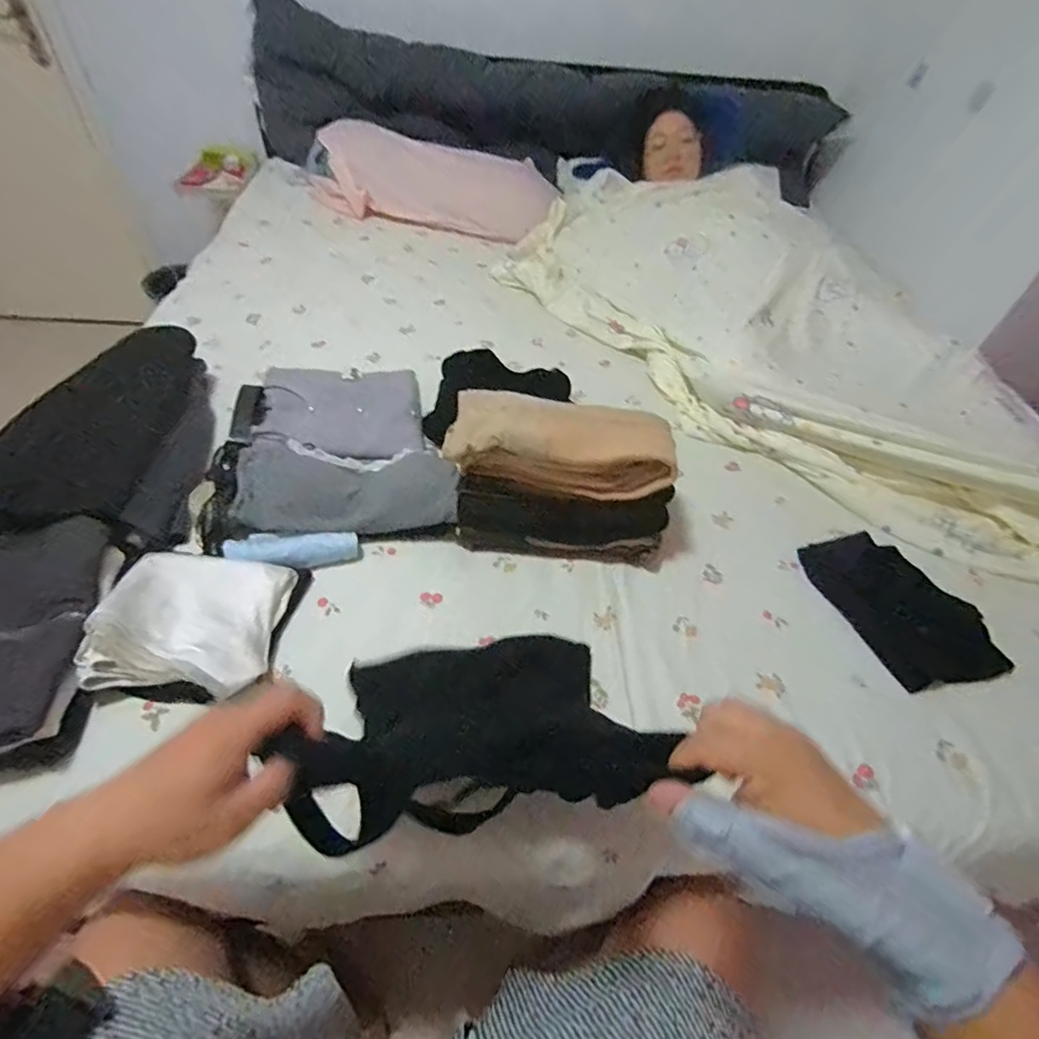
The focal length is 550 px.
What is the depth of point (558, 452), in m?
0.693
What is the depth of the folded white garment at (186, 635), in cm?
60.6
